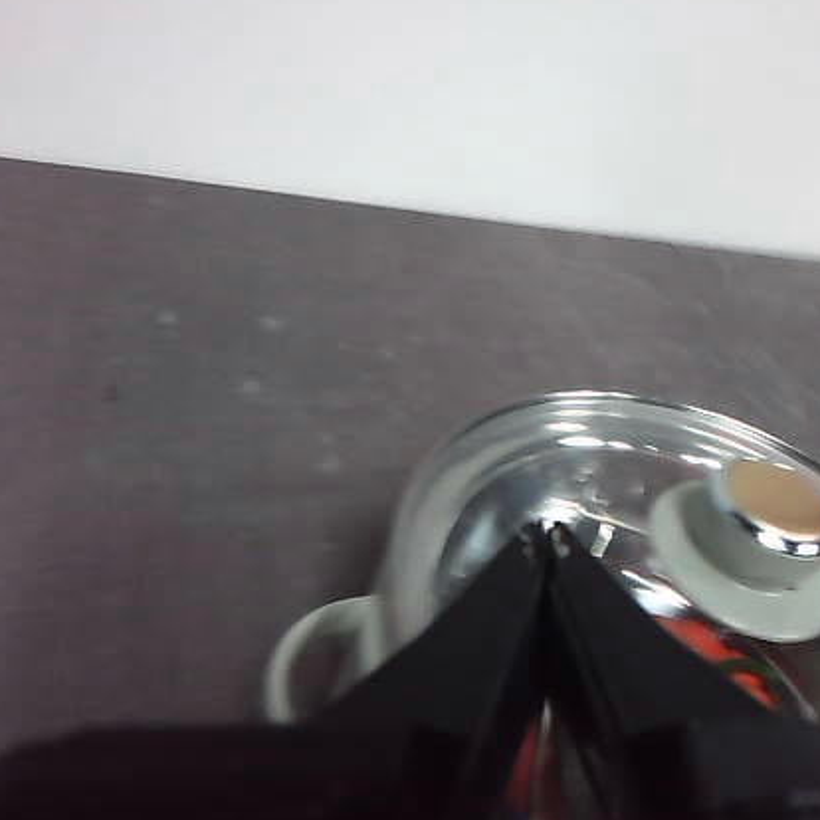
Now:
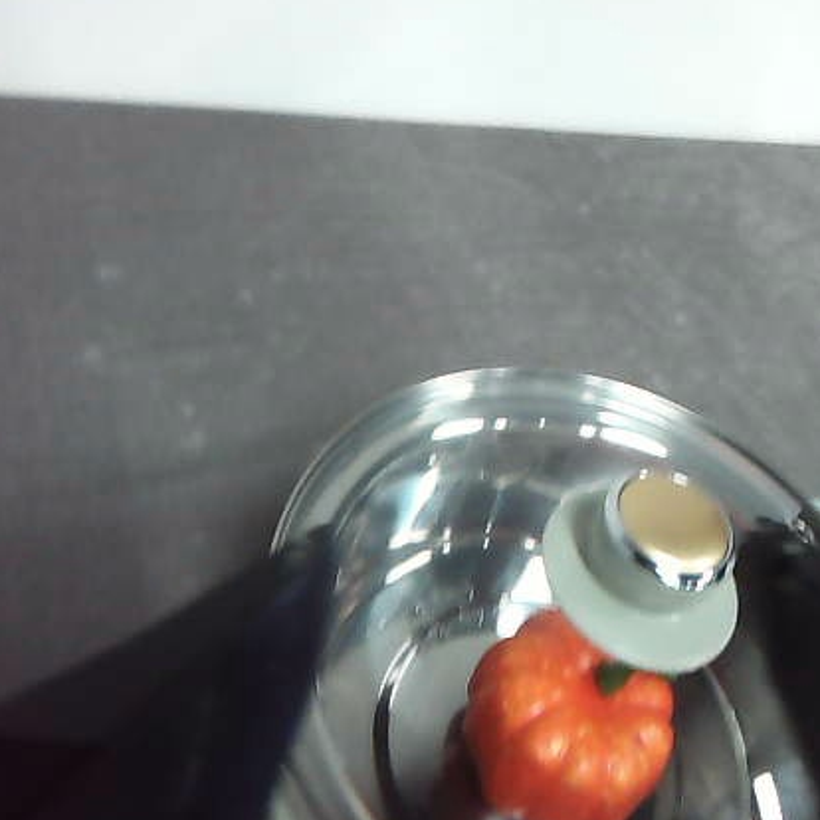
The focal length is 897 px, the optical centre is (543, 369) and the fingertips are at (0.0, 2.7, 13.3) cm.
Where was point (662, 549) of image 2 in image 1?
[767, 521]
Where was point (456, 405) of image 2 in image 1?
[571, 420]
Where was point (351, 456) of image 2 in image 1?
[473, 452]
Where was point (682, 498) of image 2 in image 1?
[787, 481]
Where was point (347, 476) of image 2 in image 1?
[464, 471]
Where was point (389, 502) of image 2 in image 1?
[502, 510]
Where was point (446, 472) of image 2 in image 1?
[559, 489]
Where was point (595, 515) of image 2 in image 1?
[703, 499]
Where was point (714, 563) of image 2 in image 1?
[815, 539]
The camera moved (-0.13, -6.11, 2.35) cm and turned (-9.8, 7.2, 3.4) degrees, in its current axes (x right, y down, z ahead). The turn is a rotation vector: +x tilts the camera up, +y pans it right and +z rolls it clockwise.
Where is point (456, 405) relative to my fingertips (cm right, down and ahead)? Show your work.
Same point in image 1: (571, 420)
Lens distortion: small
With the camera's turn undone = (571, 420) rotated by (9.8, -7.2, -3.4) degrees = (456, 267)
Parallax in y = 267 - 405 = -138 px
Pixels from centre = 267 - 369 = -102 px
Depth = (focal length * move down - pixels from centre * move ahead) / parallax = (897 * (-6.11) - (-102) * 2.35) / (-138) = (-5480.67 - (-239.7)) / (-138) = -5240.97 / (-138) = 38.0 cm
Right of the camera = (x - centre x) * depth / focal length = (456 - 543) * 38.0 / 897 = -3.7 cm
Down from the camera = (y - centre y) * depth / focal length = (405 - 369) * 38.0 / 897 = 1.5 cm
From the fingertips = (right, down, depth) - fingertips = (-3.7, 1.5, 38.0) - (0.0, 2.7, 13.3) = (-3.7, -1.2, 24.7) cm
Would closing now pinch that exact spot? no
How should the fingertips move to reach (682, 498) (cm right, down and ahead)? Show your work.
Same point in image 1: (787, 481)
Lens distortion: small
With the camera's turn undone = (787, 481) rotated by (9.8, -7.2, -3.4) degrees = (670, 315)
Parallax in y = 315 - 498 = -183 px
Pixels from centre = 315 - 369 = -54 px
Depth = (focal length * move down - pixels from centre * move ahead) / parallax = (897 * (-6.11) - (-54) * 2.35) / (-183) = (-5480.67 - (-126.9)) / (-183) = -5353.77 / (-183) = 29.3 cm
Right of the camera = (x - centre x) * depth / focal length = (682 - 543) * 29.3 / 897 = 4.5 cm
Down from the camera = (y - centre y) * depth / focal length = (498 - 369) * 29.3 / 897 = 4.2 cm
From the fingertips = (right, down, depth) - fingertips = (4.5, 4.2, 29.3) - (0.0, 2.7, 13.3) = (4.5, 1.5, 16.0) cm
Would closing now pinch that exact spot? no
